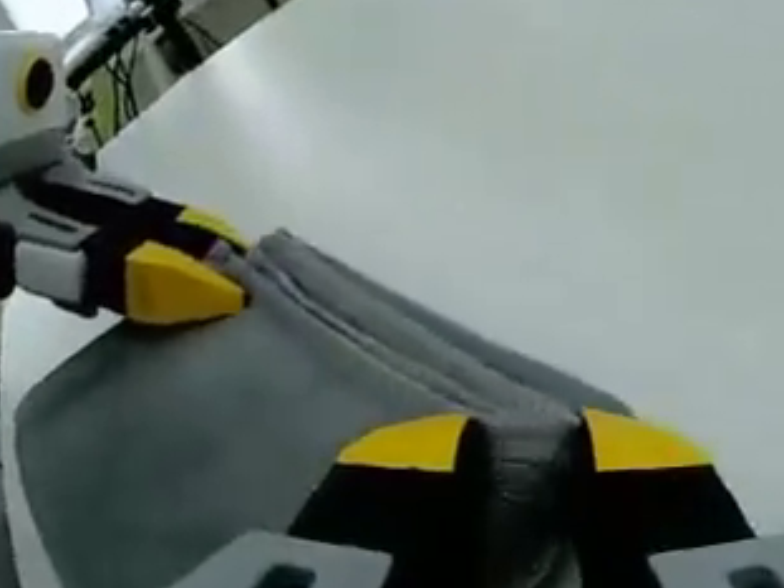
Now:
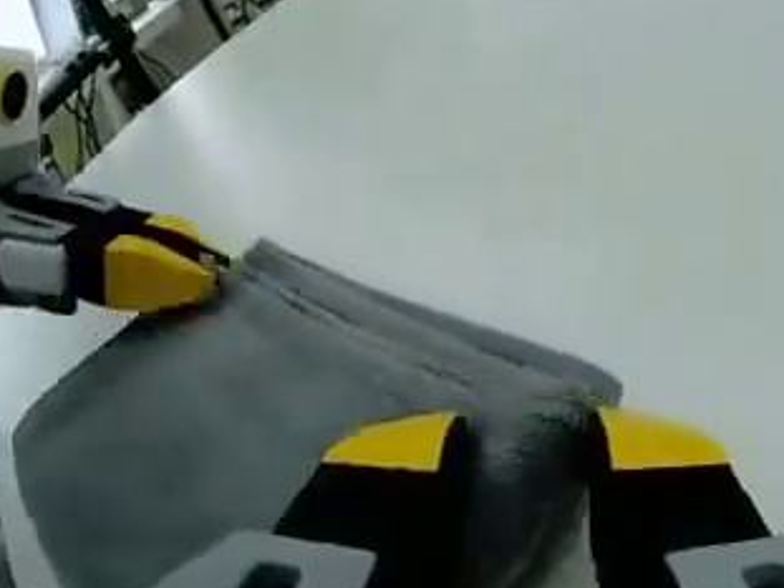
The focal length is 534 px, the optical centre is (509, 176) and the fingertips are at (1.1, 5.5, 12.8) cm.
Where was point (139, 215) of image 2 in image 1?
[171, 209]
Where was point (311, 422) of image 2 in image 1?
[324, 422]
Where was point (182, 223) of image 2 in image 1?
[215, 218]
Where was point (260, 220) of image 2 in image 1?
[293, 205]
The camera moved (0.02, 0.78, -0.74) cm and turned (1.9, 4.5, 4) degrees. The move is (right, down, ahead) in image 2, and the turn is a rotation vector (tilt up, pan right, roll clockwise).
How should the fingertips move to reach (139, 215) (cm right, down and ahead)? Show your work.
In image 1: (171, 209)
Lens distortion: too large to triangulate
Estimated depth ≈ 21.0 cm
Right of the camera ≈ -17.7 cm
Down from the camera ≈ 1.9 cm
From the fingertips = (right, down, depth) − fingertips = (-17.7, 1.9, 21.0) − (1.1, 5.5, 12.8) = (-18.8, -3.6, 8.2) cm
Is that point where the fingertips would close? no
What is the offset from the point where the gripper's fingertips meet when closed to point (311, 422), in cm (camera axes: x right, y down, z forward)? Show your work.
In image 1: (324, 422)
Lens distortion: large, but it has little effect on this depth
With the camera's turn undone = (324, 422) rotated by (-1.9, -4.5, -4) degrees = (291, 466)
Disparity in y = 466 − 422 = 44 px
Pixels from centre = 466 − 176 = 290 px
Depth = (focal length × move down − pixels from centre × move ahead) / disparity = (534 × 0.78 − 290 × (-0.74)) / 44 = (416.52 − (-214.6)) / 44 = 631.12 / 44 = 14.3 cm
Right of the camera ≈ -6.1 cm
Down from the camera ≈ 7.5 cm
From the fingertips = (right, down, depth) − fingertips = (-6.1, 7.5, 14.3) − (1.1, 5.5, 12.8) = (-7.2, 2.0, 1.5) cm
Is that point where the fingertips would close? no
